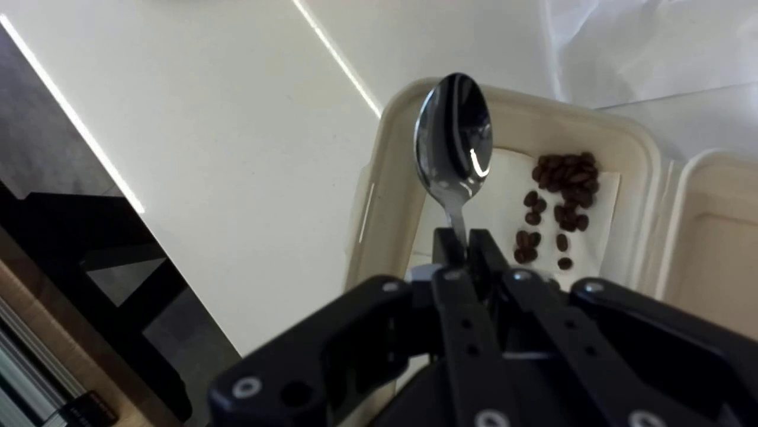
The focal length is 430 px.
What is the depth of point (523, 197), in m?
0.28
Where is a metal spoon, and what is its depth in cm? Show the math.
Position in the image: (453, 133)
Edges: (414, 154), (490, 160)
Size in pixels = √((490 - 414)² + (160 - 154)²) = 76 px
Physical size ≈ 3.2 cm
Depth = focal length × physical size / size in pixels = 430 × 3.2 / 76 = 18.1 cm
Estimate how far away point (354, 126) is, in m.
0.29
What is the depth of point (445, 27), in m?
0.28
